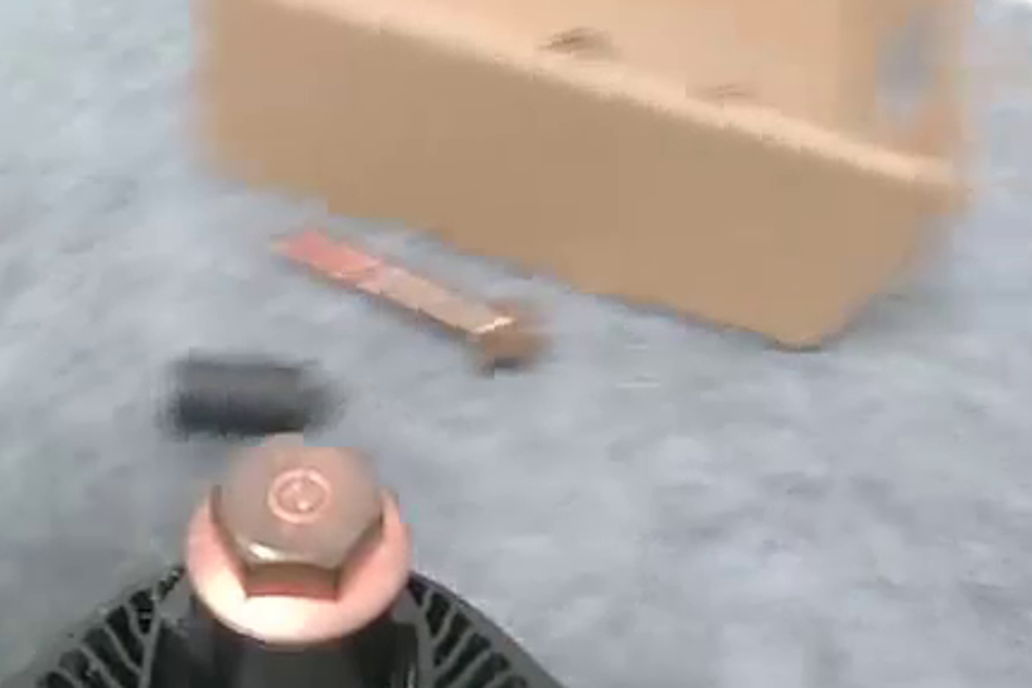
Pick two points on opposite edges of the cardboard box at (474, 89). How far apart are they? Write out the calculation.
Actual size ≈ 19.6 cm
Edge pixels: (201, 89), (963, 89)
Size in pixels = 963 - 201 = 762 px
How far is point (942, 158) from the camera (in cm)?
26.3
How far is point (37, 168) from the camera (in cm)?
30.8
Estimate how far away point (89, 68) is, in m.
0.333
